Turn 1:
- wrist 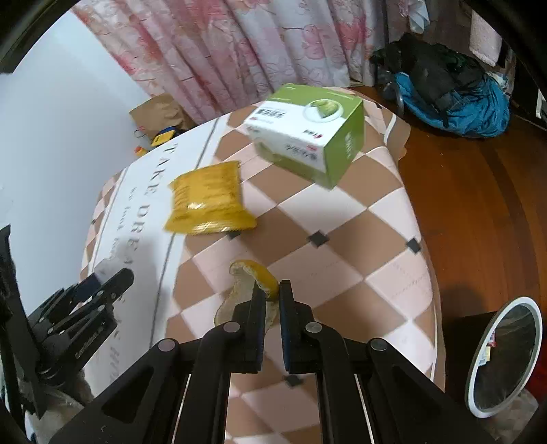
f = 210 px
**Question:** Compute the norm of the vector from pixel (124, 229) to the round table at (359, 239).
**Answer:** 0.331 m.

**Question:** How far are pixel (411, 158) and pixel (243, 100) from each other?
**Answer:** 0.737 m.

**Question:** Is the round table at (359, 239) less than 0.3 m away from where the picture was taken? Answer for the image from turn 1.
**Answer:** Yes.

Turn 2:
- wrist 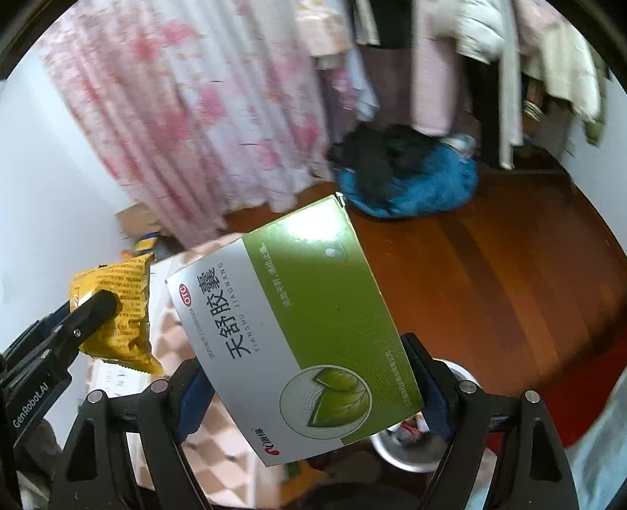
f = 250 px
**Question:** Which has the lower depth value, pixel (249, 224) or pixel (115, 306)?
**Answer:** Pixel (115, 306).

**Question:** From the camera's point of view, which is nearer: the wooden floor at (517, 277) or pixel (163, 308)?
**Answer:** Pixel (163, 308).

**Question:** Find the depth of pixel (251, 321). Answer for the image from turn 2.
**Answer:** 0.078 m.

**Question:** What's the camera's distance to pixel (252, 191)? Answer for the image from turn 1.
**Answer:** 0.214 m.

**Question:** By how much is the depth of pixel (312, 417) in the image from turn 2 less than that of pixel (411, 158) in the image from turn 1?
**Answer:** 0.531 m.

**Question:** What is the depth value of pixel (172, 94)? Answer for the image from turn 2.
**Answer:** 0.692 m.

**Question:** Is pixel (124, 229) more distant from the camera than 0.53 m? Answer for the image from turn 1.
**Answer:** No.

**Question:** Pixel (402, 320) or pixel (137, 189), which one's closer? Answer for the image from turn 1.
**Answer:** Pixel (402, 320).

